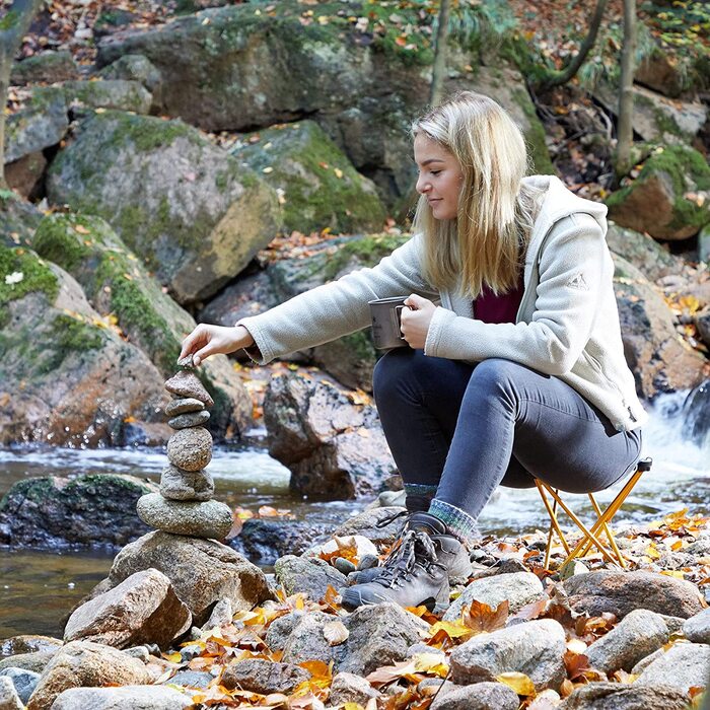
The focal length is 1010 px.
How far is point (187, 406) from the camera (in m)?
3.490
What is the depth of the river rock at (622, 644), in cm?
237.5
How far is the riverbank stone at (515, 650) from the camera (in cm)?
227.5
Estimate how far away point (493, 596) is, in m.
2.834
